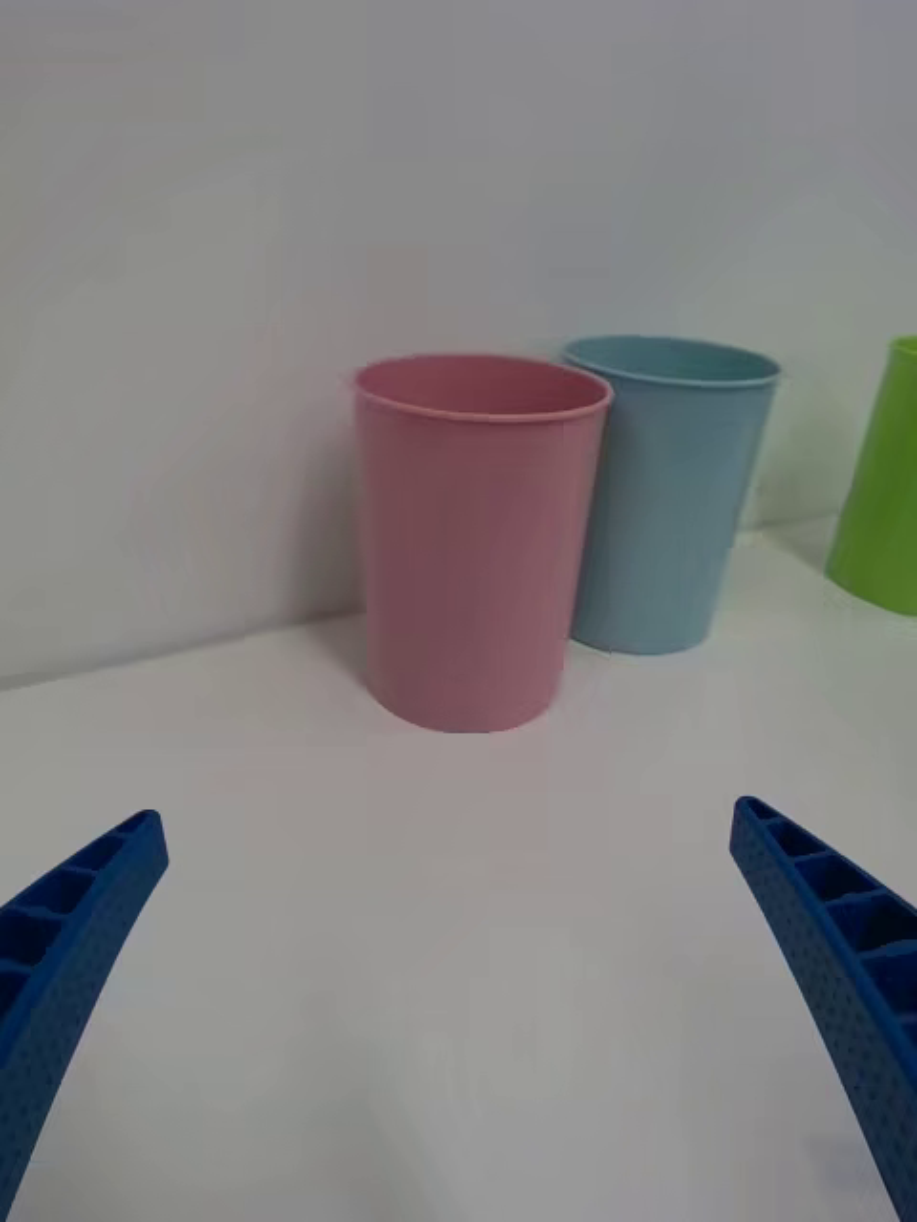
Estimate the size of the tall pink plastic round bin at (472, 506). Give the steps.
Actual size: about 26.5 cm
Opposite edges: (483, 356), (483, 730)
Size in the image = 730 - 356 = 374 px
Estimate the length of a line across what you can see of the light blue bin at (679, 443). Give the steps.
Actual size: about 26.0 cm
Opposite edges: (671, 338), (671, 650)
Size in the image = 650 - 338 = 312 px
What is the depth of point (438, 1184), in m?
0.268
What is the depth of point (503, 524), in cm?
43.7
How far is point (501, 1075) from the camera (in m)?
0.304
